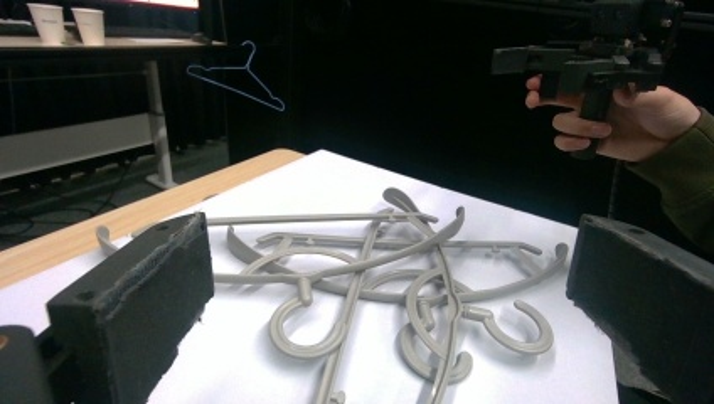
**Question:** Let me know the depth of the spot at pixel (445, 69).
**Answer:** Around 101.7 centimetres.

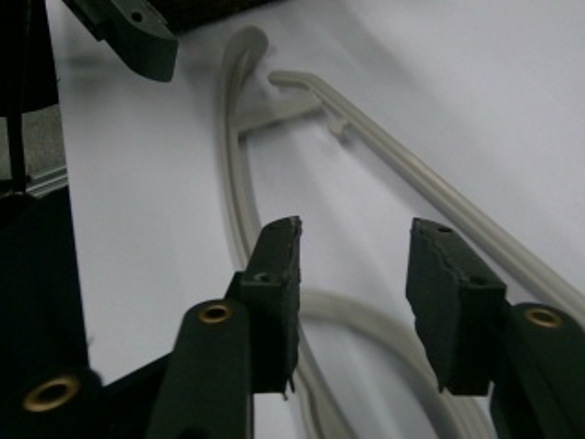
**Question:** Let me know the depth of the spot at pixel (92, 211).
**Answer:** Around 21.8 centimetres.

